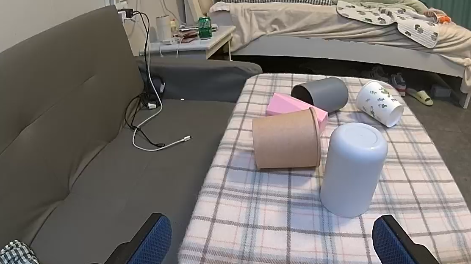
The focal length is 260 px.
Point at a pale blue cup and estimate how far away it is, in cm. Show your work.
Location: (352, 169)
Endpoints: (325, 164), (380, 175)
Apparent span = √((380 − 325)² + (175 − 164)²) = 56 px
Real span ≈ 6.5 cm
Depth = focal length × real span / apparent span = 260 × 6.5 / 56 = 30.2 cm
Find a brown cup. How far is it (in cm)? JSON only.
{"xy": [286, 143], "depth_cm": 34.6}
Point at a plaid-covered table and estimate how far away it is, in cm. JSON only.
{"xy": [281, 248], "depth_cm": 28.0}
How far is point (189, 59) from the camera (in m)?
1.041
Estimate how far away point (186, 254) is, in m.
0.270
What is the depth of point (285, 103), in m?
0.439
